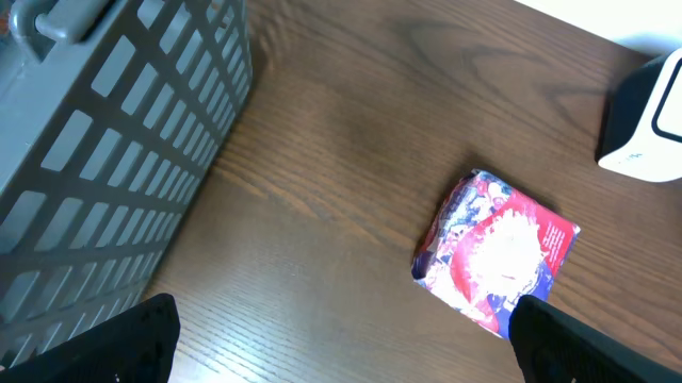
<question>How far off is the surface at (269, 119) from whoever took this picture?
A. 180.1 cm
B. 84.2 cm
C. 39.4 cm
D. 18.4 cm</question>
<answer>C. 39.4 cm</answer>
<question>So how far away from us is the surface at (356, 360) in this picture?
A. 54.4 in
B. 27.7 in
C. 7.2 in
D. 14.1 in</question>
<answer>D. 14.1 in</answer>
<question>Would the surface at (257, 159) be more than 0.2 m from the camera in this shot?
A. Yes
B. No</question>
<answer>A. Yes</answer>
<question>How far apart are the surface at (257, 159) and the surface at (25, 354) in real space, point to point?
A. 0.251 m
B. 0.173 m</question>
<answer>A. 0.251 m</answer>
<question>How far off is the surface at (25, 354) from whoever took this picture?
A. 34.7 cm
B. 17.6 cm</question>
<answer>B. 17.6 cm</answer>
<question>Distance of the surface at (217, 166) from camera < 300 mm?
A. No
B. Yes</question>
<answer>A. No</answer>
